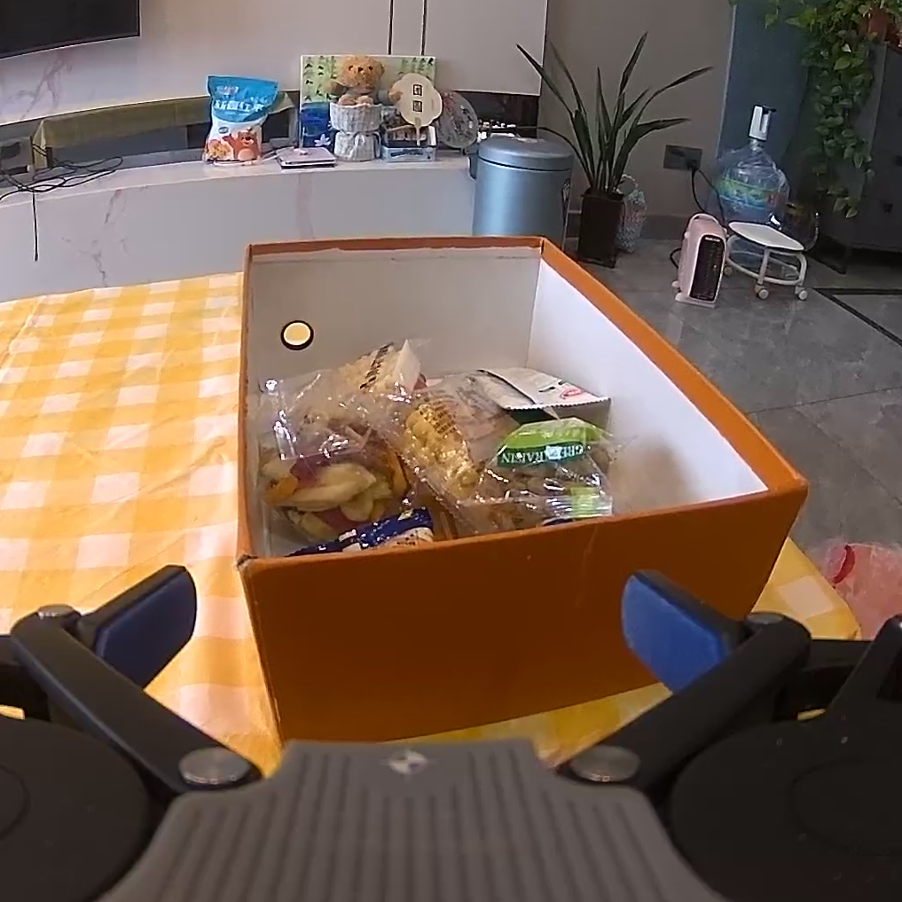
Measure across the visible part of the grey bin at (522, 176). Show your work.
Actual span: about 23.9 cm
Opposite edges: (476, 182), (570, 194)
Apparent span = sqrt((570 - 476)^2 + (194 - 182)^2) = 95 px
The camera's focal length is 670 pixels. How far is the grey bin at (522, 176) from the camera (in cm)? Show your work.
Depth = focal length * actual span / apparent span = 670 * 23.9 / 95 = 168.6 cm
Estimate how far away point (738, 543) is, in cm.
26.2
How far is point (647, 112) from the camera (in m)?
2.004
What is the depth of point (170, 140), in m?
1.671
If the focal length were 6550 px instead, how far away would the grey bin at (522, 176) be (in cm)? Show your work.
Depth = focal length * actual span / apparent span = 6550 * 23.9 / 95 = 1647.8 cm
